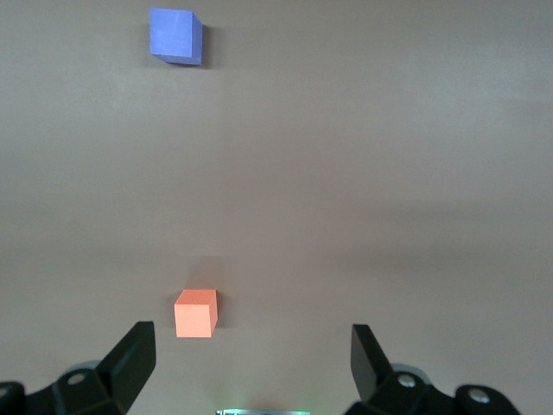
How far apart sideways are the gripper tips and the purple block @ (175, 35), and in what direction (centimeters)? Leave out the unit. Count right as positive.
-13.1
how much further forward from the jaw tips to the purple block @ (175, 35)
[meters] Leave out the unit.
0.338
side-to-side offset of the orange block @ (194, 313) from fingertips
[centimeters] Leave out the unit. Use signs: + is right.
-12.8
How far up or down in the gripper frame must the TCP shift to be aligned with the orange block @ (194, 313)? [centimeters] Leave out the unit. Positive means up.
-16.4
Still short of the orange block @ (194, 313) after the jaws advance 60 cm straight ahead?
no
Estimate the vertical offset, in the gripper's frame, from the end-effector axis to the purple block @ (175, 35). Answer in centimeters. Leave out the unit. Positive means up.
26.6
